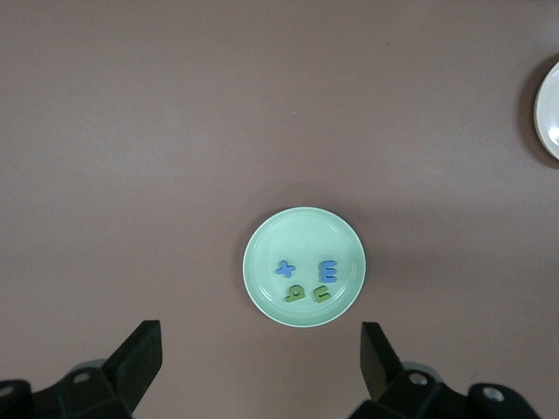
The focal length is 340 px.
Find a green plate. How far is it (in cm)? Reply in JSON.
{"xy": [303, 264], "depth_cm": 57.0}
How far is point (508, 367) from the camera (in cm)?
61.6
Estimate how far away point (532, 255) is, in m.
0.597
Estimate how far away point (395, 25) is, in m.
0.544
